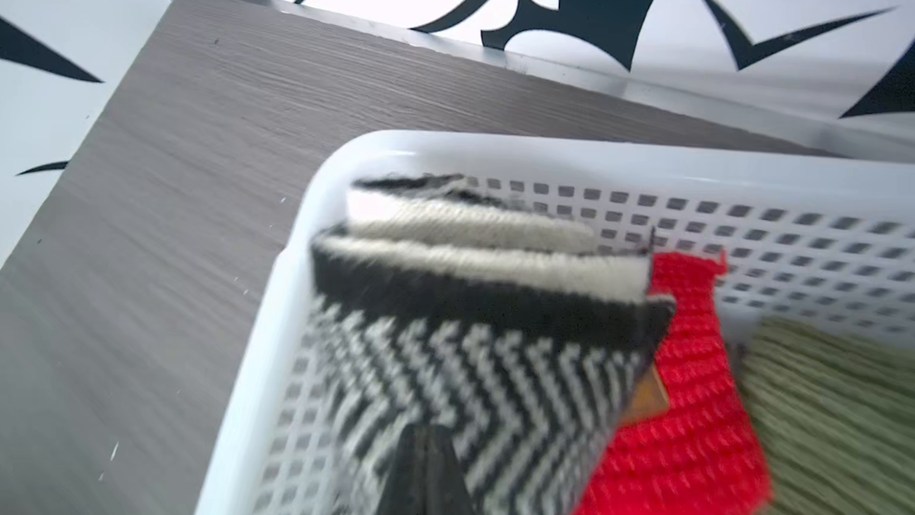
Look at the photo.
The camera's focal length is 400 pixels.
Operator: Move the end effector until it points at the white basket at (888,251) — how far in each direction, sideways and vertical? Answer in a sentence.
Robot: To line the gripper up with the white basket, it should move 15.8 centimetres to the right and 1.2 centimetres up.
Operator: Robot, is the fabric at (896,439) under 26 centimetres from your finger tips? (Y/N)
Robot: Y.
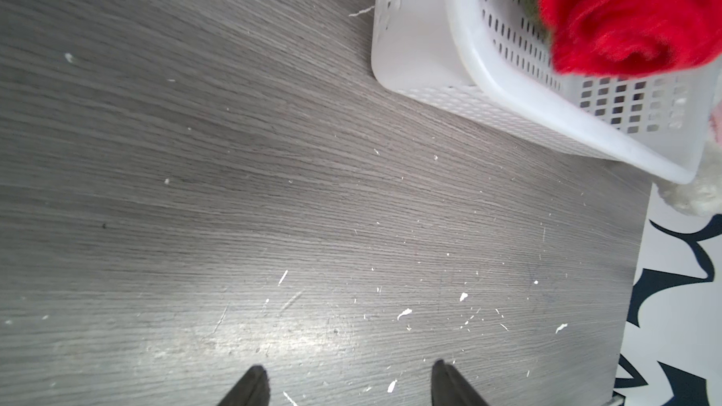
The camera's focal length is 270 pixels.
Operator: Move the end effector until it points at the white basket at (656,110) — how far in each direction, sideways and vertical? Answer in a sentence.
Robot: To line the gripper up with the white basket, it should move 33.4 centimetres to the right and 6.8 centimetres up.
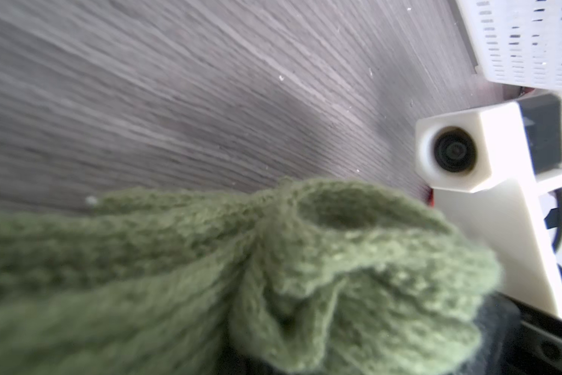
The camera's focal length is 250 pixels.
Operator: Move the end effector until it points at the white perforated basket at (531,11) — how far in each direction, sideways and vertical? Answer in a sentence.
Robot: To line the gripper up with the white perforated basket, it should move 20.0 centimetres to the right and 11.1 centimetres up.
